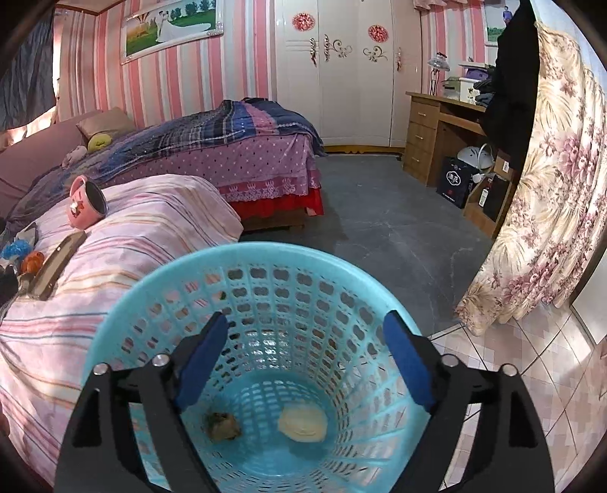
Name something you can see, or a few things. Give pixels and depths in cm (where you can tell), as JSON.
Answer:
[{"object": "basket", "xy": [266, 252], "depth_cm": 21.6}, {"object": "floral curtain", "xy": [531, 228]}]

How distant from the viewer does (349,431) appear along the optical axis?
198mm

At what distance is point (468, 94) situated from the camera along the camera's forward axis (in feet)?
3.766

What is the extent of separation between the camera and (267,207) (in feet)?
3.109

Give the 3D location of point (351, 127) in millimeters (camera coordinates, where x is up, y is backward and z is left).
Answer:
(1214, -2084, -476)

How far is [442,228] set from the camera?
3.757ft

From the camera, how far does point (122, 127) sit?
69.12 inches

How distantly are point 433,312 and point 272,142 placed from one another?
0.847 metres

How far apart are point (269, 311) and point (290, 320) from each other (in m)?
0.025

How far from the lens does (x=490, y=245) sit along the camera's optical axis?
1.008 metres

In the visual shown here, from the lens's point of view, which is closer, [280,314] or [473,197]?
[280,314]

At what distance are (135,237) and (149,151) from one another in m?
0.742

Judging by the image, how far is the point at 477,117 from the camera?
103.9 cm

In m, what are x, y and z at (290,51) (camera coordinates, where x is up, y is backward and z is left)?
(1.758, -1.530, 0.119)

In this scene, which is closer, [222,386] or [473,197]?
[222,386]

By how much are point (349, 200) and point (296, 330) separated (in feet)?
3.975

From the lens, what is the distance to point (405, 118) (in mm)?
2060

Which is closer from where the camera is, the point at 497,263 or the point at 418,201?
the point at 497,263
